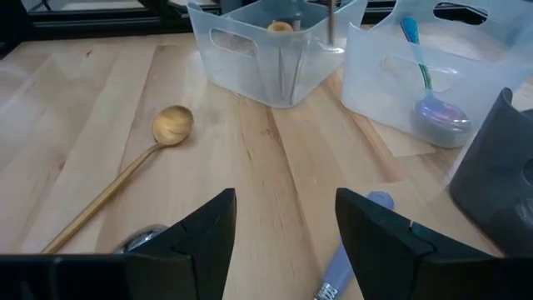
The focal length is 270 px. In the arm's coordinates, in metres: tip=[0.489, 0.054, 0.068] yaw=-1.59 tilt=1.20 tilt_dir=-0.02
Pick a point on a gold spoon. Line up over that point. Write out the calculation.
Gold spoon: at (172, 122)
Spot straight below the gripper: (281, 278)
Gap right in the picture: about -0.090 m
Gap up in the picture: about 0.123 m
Picture right, in the arm's axes = (cos(yaw), sin(yaw)) = (cos(-1.59), sin(-1.59)) = (-0.019, -1.000)
Picture up, in the arm's axes = (-sin(yaw), cos(yaw)) = (1.000, -0.019)
Move = gap right * picture right + gap up * picture up = -0.090 * (-0.019, -1.000) + 0.123 * (1.000, -0.019) = (0.125, 0.088) m
New position = tip + move = (0.489, 0.054) + (0.125, 0.088) = (0.614, 0.142) m
Length of the move = sqrt(0.125^2 + 0.088^2) = 0.153 m
Lined up already (within 0.02 m)? 0.153 >= 0.02, so no
